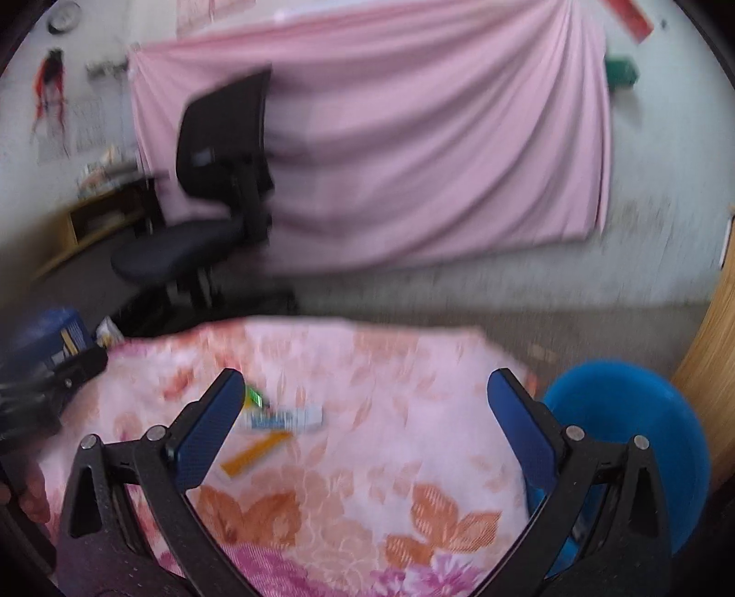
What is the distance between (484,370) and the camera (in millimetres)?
233

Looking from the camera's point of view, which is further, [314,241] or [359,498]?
[314,241]

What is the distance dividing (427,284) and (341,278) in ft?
1.16

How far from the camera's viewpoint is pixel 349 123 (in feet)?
2.61

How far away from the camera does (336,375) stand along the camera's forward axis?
0.24 m

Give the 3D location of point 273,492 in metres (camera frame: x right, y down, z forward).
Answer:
(-0.057, 0.128, 0.140)

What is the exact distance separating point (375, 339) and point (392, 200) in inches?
28.60

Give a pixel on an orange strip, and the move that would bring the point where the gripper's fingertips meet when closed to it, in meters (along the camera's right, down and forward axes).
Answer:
(257, 454), offset (-0.077, 0.081, 0.041)

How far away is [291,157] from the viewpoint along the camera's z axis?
0.87 meters

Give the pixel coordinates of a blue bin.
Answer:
[628, 402]

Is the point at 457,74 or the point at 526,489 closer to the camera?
the point at 526,489

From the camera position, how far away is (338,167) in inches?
34.73

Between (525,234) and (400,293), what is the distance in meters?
0.56

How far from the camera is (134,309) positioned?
109.1 cm

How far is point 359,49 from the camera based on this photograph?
65.5cm

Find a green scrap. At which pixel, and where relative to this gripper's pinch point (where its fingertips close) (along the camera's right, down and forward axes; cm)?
(257, 397), offset (-9.2, 5.4, 9.1)

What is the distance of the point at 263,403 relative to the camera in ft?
0.72

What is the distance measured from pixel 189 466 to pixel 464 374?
0.725ft

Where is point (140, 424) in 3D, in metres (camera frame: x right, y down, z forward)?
(-0.192, 0.114, 0.167)
